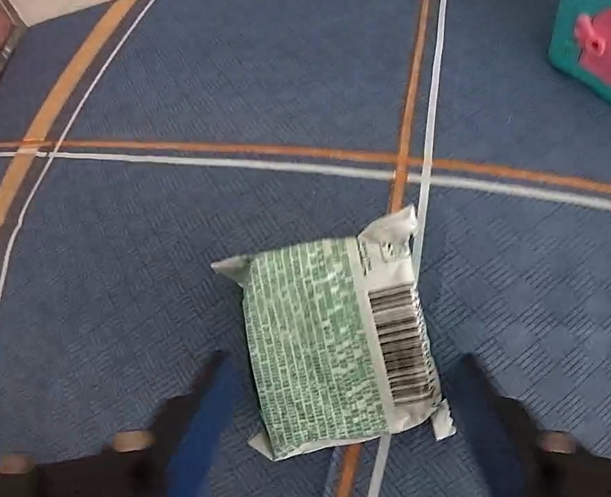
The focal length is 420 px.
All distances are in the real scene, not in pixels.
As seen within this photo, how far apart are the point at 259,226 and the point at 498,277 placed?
89mm

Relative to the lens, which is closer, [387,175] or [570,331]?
[570,331]

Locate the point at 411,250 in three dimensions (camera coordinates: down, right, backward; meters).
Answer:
(0.001, 0.037, -0.143)

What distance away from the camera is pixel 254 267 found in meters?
0.12

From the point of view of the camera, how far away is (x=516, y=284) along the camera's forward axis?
0.13 m

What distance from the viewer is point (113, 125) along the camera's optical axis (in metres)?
0.20

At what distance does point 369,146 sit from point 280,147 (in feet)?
0.12

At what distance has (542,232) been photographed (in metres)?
0.14

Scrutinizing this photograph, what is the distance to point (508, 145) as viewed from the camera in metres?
0.15

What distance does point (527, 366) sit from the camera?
0.12 m

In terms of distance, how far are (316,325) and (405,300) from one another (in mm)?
25

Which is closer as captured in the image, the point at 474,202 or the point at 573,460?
the point at 573,460

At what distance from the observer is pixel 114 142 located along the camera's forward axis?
0.645ft

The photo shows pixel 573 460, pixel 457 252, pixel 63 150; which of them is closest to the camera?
pixel 573 460

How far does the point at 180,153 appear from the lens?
182 millimetres

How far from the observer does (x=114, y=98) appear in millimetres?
211

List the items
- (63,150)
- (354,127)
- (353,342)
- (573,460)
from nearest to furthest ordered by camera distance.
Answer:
(573,460), (353,342), (354,127), (63,150)

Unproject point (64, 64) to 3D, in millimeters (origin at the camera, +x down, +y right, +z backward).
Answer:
(-130, -176, -246)

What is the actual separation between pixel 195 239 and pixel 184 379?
54 mm

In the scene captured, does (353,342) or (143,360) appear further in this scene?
(143,360)

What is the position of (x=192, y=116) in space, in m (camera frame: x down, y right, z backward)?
(-0.063, -0.055, -0.190)

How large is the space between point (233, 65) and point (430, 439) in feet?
0.62

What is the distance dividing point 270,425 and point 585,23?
0.634 ft
